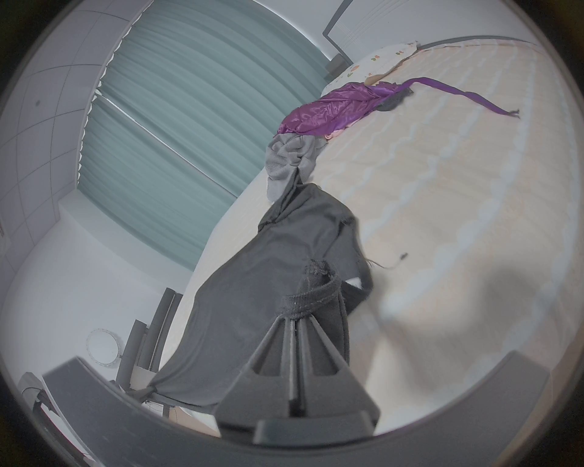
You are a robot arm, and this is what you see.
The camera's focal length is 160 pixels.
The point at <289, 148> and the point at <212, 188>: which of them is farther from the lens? Looks like the point at <212, 188>.
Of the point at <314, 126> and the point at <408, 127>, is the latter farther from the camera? nope
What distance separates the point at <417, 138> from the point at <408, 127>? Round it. About 5 cm.
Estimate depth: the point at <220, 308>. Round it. 32 cm or so.
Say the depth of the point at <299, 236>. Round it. Looks like 25 cm.
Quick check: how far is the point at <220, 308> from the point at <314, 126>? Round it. It's about 53 cm.
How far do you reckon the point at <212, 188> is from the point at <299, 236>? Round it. Best guess: 176 cm.
